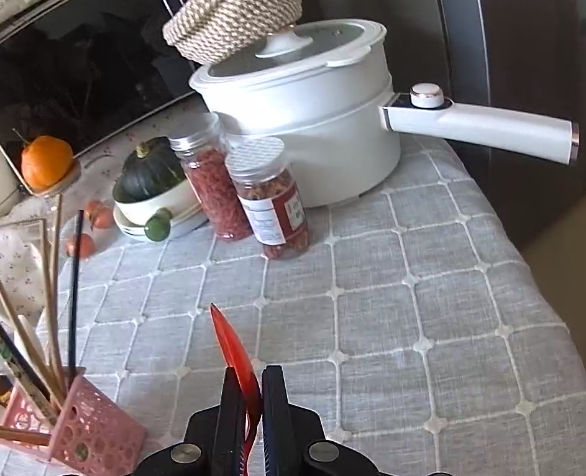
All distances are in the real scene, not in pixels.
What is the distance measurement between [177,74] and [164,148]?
175mm

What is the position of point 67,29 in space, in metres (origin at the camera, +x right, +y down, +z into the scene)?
(-0.319, -0.323, 0.434)

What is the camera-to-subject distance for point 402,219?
40.3cm

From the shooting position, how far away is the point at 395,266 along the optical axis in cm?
35.8

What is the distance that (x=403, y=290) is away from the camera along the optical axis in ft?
1.10

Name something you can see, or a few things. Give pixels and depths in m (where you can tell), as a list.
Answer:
- red plastic spoon [238, 360]
- white pot [309, 105]: 0.355 m
- grey checked tablecloth [409, 329]: 0.304 m
- pink perforated basket [79, 431]: 0.217 m

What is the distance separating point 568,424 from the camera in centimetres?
19.7

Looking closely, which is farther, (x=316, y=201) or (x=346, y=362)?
(x=316, y=201)

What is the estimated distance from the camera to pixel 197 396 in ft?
1.00

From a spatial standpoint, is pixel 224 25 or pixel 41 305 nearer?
pixel 224 25

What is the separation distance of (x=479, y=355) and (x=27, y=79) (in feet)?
2.17

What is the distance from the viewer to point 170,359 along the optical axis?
1.125 feet

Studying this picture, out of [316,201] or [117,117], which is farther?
[117,117]

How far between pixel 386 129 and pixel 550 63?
0.35 m

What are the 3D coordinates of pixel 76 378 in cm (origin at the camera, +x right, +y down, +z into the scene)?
(-15.2, 9.7, 22.6)

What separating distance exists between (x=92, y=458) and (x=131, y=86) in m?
0.53

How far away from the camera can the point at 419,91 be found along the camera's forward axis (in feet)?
1.17

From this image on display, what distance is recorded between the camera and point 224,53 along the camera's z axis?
37.8 centimetres
